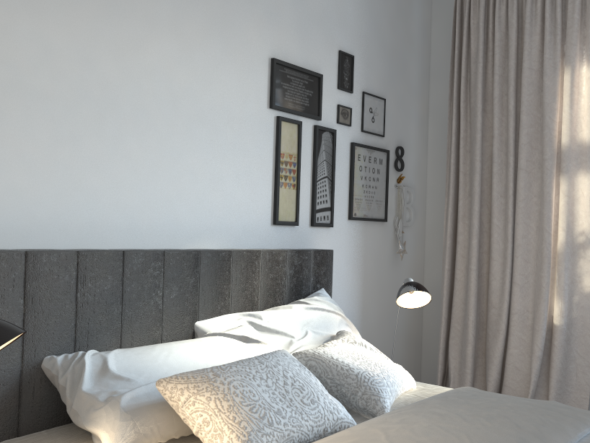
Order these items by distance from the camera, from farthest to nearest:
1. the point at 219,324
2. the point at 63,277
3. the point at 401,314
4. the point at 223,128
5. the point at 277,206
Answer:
the point at 401,314 → the point at 277,206 → the point at 223,128 → the point at 219,324 → the point at 63,277

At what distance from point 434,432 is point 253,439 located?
0.47m

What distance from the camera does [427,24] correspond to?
13.2 ft

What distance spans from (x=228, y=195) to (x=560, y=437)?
1586 millimetres

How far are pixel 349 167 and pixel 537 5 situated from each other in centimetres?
134

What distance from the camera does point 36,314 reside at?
6.32ft

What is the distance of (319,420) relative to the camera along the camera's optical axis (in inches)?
70.7

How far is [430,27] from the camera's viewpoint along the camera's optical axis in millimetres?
4069

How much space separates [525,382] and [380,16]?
2.16 meters

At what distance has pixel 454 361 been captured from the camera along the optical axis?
3.55 meters

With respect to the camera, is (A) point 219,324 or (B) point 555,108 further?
(B) point 555,108

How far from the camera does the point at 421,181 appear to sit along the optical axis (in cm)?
401

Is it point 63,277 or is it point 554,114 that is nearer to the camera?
point 63,277

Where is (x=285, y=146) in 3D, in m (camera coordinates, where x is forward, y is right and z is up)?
(3.00, -0.04, 0.35)

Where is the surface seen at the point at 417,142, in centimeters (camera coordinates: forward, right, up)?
(396, 76, 49)

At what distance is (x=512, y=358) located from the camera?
11.1ft

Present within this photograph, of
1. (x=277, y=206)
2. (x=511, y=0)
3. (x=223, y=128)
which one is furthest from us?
(x=511, y=0)

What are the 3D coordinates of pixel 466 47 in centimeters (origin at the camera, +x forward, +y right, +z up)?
(366, 99, 100)

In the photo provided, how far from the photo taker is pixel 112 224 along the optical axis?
231 cm

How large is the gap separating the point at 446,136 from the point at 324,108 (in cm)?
109

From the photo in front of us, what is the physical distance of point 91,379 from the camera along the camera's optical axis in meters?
1.87

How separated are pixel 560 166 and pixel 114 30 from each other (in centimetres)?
233

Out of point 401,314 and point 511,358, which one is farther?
point 401,314
